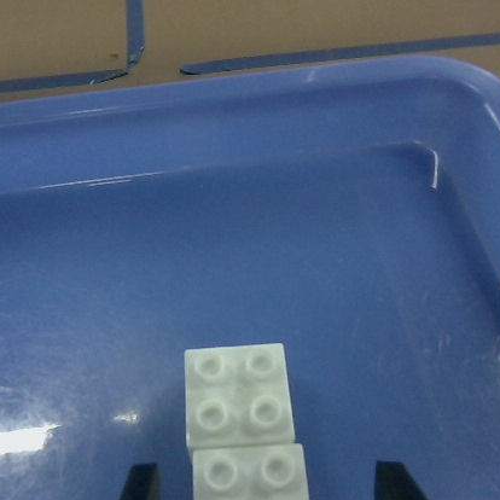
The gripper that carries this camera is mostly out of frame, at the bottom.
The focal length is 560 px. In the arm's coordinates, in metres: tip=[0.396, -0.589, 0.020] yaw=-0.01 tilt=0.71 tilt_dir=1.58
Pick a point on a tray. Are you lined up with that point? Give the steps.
Tray: at (376, 216)
Where the gripper would land if it went straight down: (267, 495)
Gap right in the image ≈ 0.052 m
Gap up in the image ≈ 0.114 m
Image right, in the arm's axes = (cos(yaw), sin(yaw)) = (cos(-0.01), sin(-0.01)) = (1.000, -0.010)
Image up, in the arm's axes = (-sin(yaw), cos(yaw)) = (0.010, 1.000)
Move = gap right × image right + gap up × image up = 0.052 × (1.000, -0.010) + 0.114 × (0.010, 1.000) = (0.053, 0.113) m
Goal = tip + move = (0.396, -0.589) + (0.053, 0.113) = (0.449, -0.476) m
Distance to move = √(0.053² + 0.113²) = 0.125 m
Lined up (within 0.02 m)? 0.125 ≥ 0.02, so no
